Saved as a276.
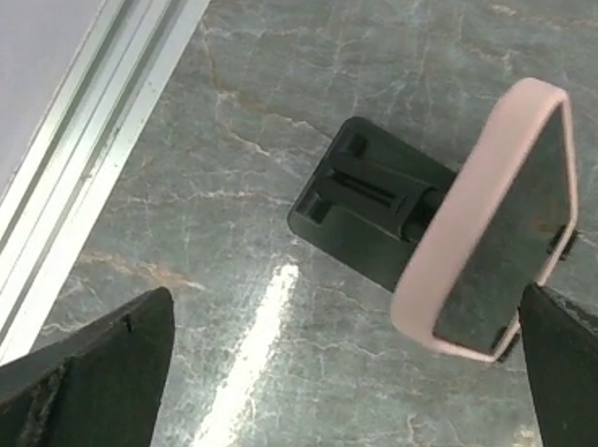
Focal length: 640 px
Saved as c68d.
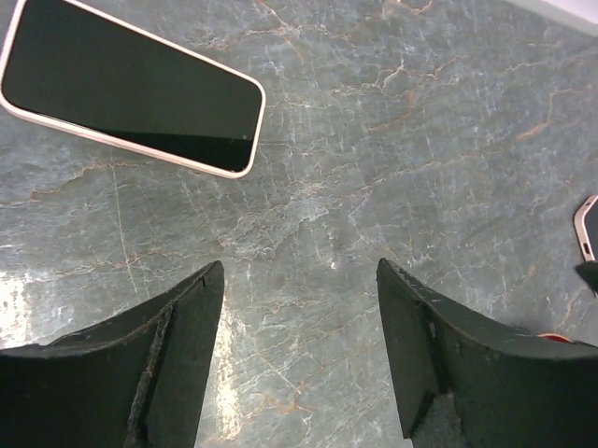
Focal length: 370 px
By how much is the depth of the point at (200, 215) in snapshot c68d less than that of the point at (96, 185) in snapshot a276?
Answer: 0.092 meters
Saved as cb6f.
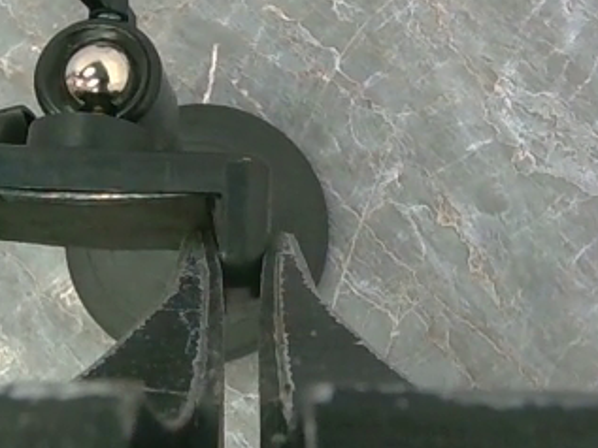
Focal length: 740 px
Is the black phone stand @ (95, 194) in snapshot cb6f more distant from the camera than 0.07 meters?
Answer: yes
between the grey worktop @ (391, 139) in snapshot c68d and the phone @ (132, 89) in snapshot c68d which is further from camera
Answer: the grey worktop
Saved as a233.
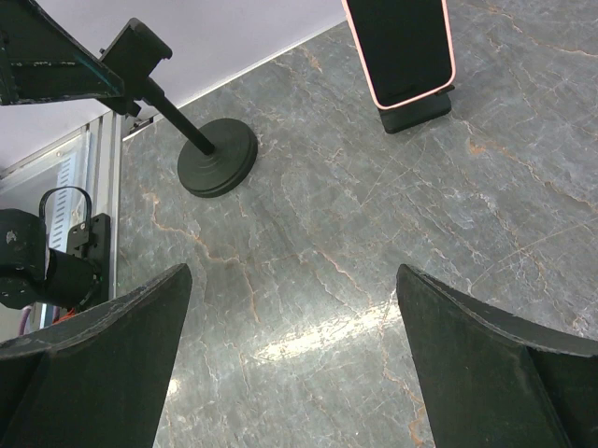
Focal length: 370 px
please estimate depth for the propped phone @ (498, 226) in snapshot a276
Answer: 0.163 meters
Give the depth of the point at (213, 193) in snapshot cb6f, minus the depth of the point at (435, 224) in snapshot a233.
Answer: -0.204 meters
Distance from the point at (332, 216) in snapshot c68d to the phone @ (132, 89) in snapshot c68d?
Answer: 0.176 meters
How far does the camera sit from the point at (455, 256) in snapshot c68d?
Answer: 0.393 meters
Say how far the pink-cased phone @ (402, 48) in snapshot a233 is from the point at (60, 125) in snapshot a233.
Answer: 0.590 meters
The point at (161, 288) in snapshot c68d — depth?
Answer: 0.247 meters
